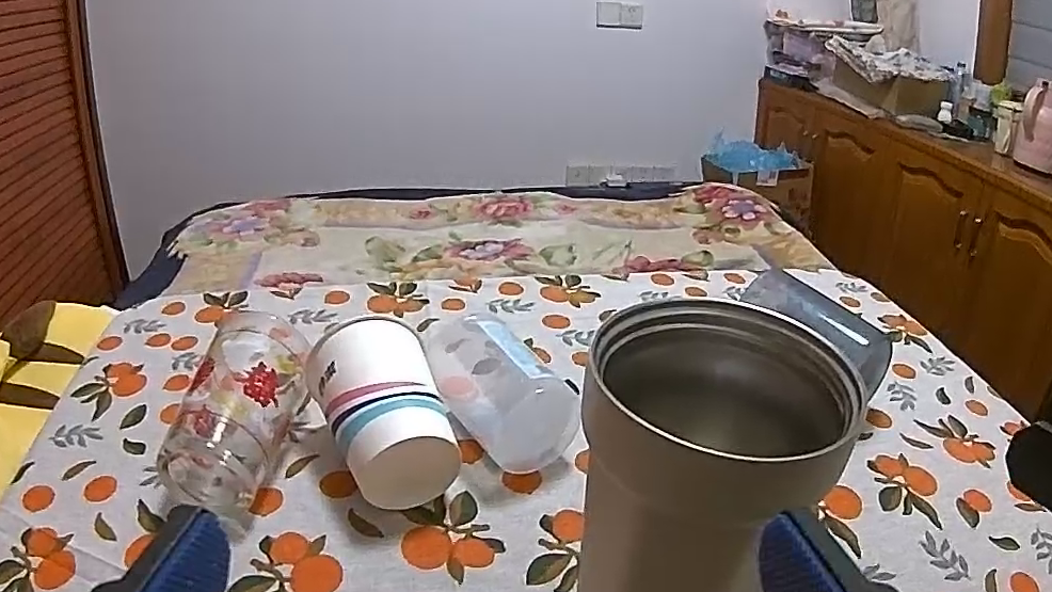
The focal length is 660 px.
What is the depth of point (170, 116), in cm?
202.2
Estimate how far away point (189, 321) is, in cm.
47.1
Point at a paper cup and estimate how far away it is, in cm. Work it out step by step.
Position in the image: (368, 371)
Opposite edges: (348, 323), (419, 503)
Apparent size = √((419 - 348)² + (503 - 323)²) = 193 px
Real size ≈ 10.0 cm
Distance = focal length × real size / apparent size = 660 × 10.0 / 193 = 34.2 cm
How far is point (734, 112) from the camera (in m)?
2.327
